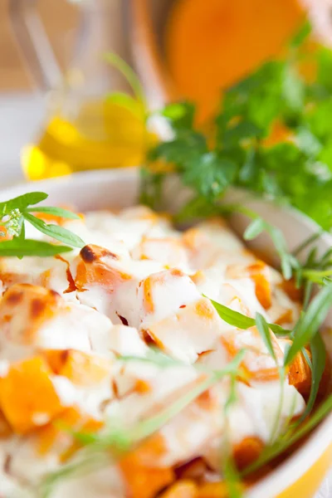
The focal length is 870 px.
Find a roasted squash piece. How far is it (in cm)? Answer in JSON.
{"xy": [78, 366], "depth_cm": 28.7}
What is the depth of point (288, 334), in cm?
33.0
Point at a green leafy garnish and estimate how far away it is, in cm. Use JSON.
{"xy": [243, 319], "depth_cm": 31.5}
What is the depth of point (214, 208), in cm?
42.7
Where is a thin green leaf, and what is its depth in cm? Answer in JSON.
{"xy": [315, 371], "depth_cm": 32.1}
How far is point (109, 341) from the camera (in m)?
0.301
